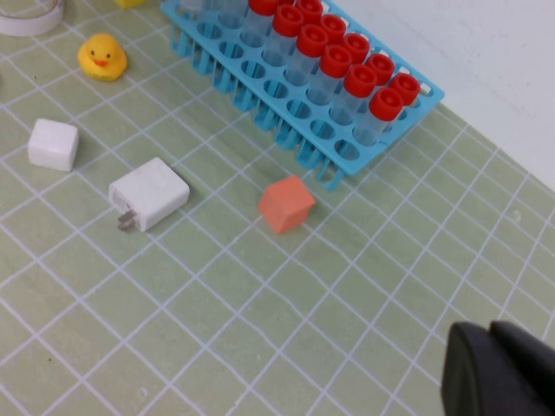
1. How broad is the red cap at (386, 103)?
27 millimetres
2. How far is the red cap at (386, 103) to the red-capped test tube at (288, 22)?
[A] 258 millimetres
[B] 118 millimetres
[B]
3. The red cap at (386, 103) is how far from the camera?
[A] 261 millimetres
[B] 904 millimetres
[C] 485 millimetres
[C]
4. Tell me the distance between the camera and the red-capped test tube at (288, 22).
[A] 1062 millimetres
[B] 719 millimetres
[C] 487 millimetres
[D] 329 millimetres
[C]
